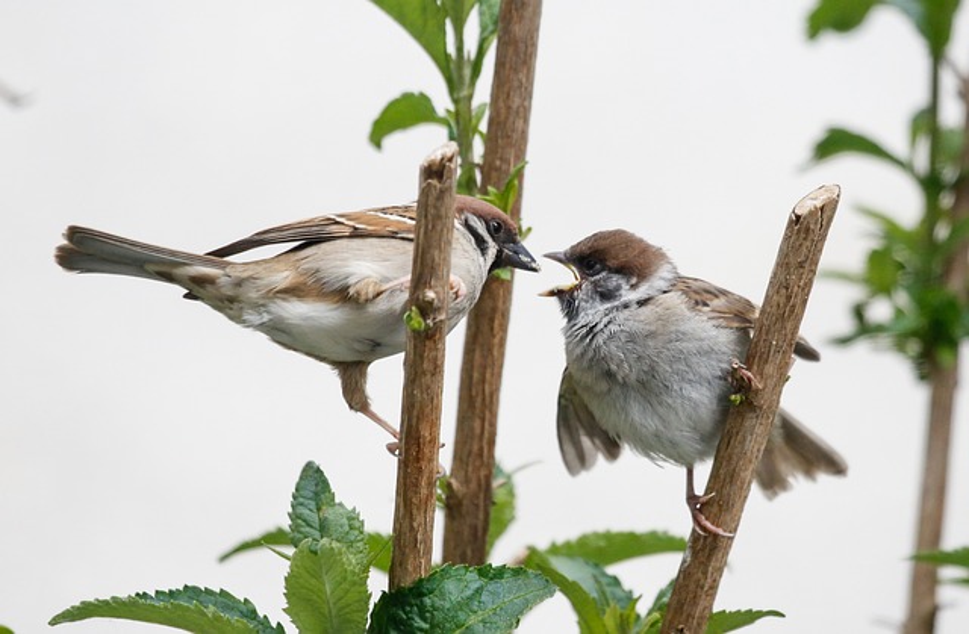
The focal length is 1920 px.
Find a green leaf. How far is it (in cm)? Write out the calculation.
Location: (618, 546)
Edge pixels: (545, 550), (685, 542)
Apparent size = √((685 − 545)² + (550 − 542)²) = 140 px
True size ≈ 4.4 cm
Distance from the camera = focal length × true size ÷ apparent size = 1920 × 4.4 ÷ 140 = 60.3 cm
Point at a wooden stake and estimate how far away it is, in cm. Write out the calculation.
Location: (423, 369)
Edge pixels: (408, 584), (444, 146)
Apparent size = √((444 − 408)² + (584 − 146)²) = 439 px
True size ≈ 11.3 cm
Distance from the camera = focal length × true size ÷ apparent size = 1920 × 11.3 ÷ 439 = 49.4 cm
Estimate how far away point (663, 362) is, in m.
0.685
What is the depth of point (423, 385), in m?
0.491
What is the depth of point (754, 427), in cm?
54.6
